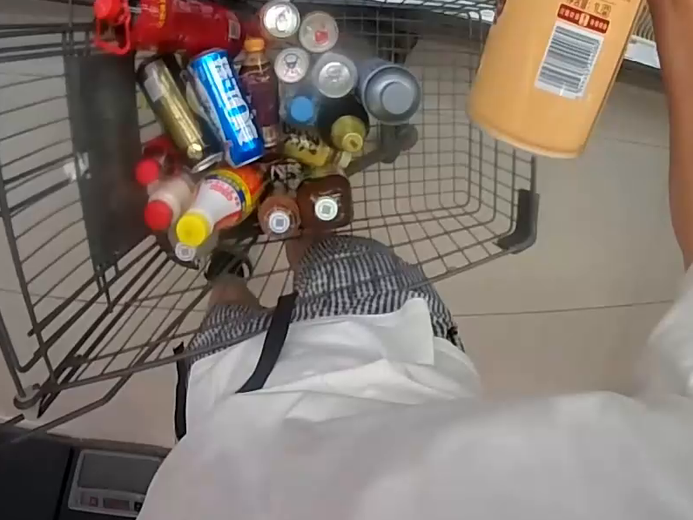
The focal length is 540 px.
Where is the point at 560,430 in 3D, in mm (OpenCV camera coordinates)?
(104, 90, 246)

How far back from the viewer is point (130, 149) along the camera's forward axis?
68.1cm

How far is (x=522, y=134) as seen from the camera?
0.291 metres

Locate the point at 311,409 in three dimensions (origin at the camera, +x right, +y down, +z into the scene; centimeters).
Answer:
(-2.7, 11.1, 38.7)

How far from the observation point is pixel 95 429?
162.6 cm

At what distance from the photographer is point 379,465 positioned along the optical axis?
0.893ft

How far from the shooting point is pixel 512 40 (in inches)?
10.42

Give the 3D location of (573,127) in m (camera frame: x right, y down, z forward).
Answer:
(0.129, -0.073, 0.279)

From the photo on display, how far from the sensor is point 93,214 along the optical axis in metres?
0.610

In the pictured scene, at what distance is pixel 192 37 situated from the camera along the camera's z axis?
0.647 metres

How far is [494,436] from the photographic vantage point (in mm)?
258

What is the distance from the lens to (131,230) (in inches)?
27.64
